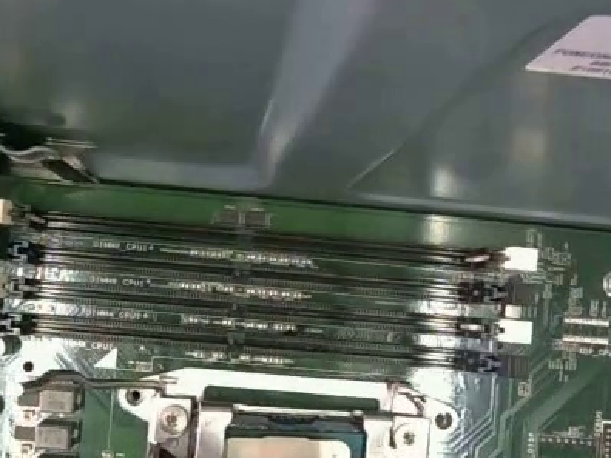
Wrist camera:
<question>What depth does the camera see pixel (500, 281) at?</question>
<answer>7.2 in</answer>
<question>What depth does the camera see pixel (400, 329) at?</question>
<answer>7.4 in</answer>
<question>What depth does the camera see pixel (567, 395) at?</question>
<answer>7.8 in</answer>
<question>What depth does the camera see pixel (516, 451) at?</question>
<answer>7.6 in</answer>
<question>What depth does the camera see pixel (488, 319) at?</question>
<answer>7.3 in</answer>
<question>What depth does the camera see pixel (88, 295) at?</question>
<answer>6.8 in</answer>
